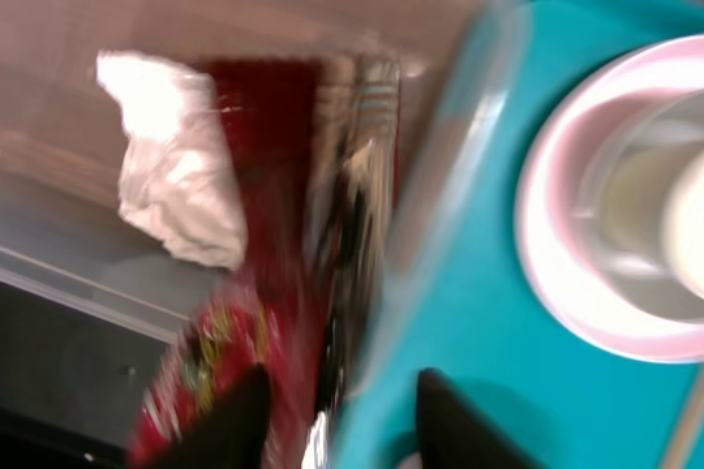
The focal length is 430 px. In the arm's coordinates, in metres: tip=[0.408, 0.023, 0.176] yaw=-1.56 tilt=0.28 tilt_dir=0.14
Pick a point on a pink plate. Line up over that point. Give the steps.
Pink plate: pixel (698, 63)
Where the gripper would land: (354, 236)
Offset right in the image ≈ 0.187 m
Offset up in the image ≈ 0.103 m
Image right, in the arm's axes = (cos(yaw), sin(yaw)) = (cos(-1.56), sin(-1.56)) = (0.011, -1.000)
Image up, in the arm's axes = (-sin(yaw), cos(yaw)) = (1.000, 0.011)
Move = offset right · image right + offset up · image up = 0.187 · (0.011, -1.000) + 0.103 · (1.000, 0.011) = (0.105, -0.186) m
Target = tip + move = (0.408, 0.023) + (0.105, -0.186) = (0.513, -0.163) m
Length of the move = √(0.105² + (-0.186)²) = 0.214 m
Lined up before moving (within 0.02 m)? 0.214 ≥ 0.02, so no
